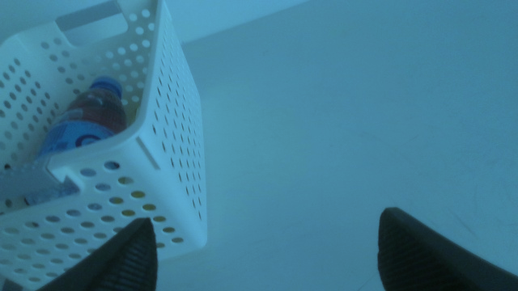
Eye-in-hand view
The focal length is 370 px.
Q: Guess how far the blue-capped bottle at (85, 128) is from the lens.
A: 31.3 cm
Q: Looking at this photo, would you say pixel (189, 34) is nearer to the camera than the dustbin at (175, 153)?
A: no
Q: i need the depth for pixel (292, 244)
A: 27.9 cm
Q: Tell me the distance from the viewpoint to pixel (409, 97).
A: 36.6 cm
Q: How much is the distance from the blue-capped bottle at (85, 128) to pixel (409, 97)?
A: 30.4 cm
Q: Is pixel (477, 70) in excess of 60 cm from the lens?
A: no
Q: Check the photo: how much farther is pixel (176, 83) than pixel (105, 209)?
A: 8.2 cm
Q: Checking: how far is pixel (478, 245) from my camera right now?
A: 24.1 cm
